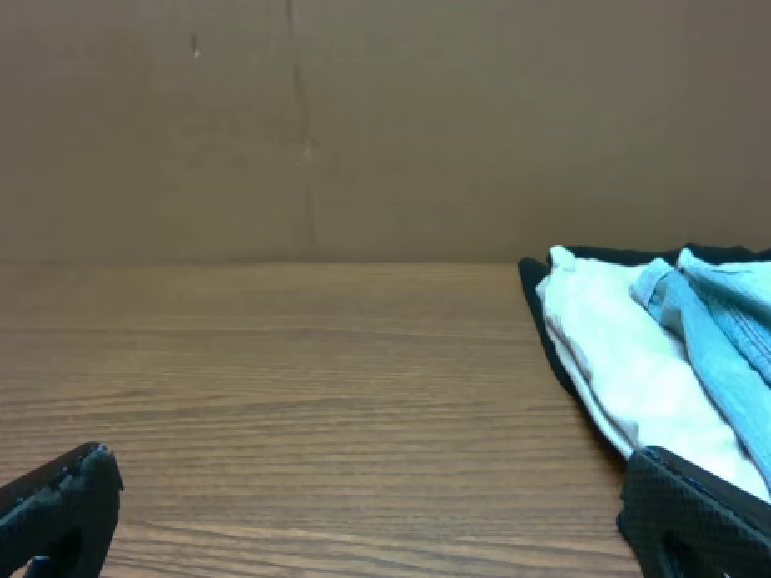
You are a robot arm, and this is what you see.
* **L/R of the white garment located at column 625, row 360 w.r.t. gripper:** right
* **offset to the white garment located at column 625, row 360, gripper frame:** right: 17.2 cm, down: 13.3 cm, forward: 23.9 cm
